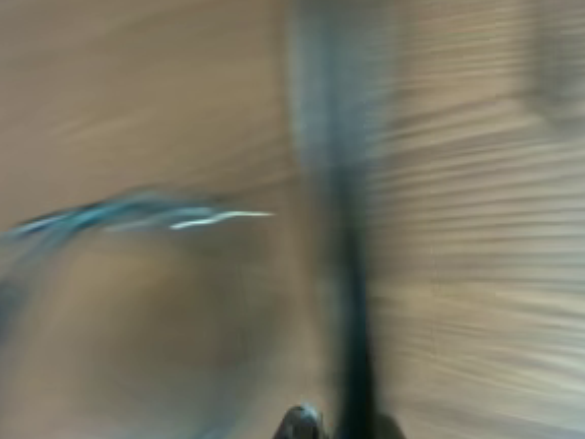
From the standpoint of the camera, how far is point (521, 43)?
0.392 m

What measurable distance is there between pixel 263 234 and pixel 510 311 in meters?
0.213

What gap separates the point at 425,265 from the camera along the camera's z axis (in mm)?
428

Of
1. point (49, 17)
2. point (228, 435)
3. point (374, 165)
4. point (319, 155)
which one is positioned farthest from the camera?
point (49, 17)

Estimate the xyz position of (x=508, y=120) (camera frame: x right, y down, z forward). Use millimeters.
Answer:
(134, -61, 394)

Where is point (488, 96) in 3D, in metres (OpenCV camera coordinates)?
(0.125, -0.078, 0.406)

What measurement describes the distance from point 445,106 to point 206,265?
0.805ft

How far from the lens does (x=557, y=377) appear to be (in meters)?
0.359

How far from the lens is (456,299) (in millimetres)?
410

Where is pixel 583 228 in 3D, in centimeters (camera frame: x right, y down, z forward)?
(16.4, 0.5, 35.5)

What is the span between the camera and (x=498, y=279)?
390 millimetres

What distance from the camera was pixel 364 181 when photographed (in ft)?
1.546

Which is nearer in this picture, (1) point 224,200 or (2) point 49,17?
(1) point 224,200

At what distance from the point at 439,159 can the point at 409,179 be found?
0.027 meters

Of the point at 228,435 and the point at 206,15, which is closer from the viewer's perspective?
the point at 228,435

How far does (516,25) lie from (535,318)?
180mm

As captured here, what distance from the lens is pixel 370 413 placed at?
0.448m

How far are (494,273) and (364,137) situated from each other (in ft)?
0.467

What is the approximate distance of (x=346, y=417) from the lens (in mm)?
462

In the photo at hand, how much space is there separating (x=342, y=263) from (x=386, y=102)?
0.119 metres

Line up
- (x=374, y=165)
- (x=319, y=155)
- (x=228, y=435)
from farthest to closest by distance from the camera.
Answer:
1. (x=228, y=435)
2. (x=319, y=155)
3. (x=374, y=165)

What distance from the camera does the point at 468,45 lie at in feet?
1.378
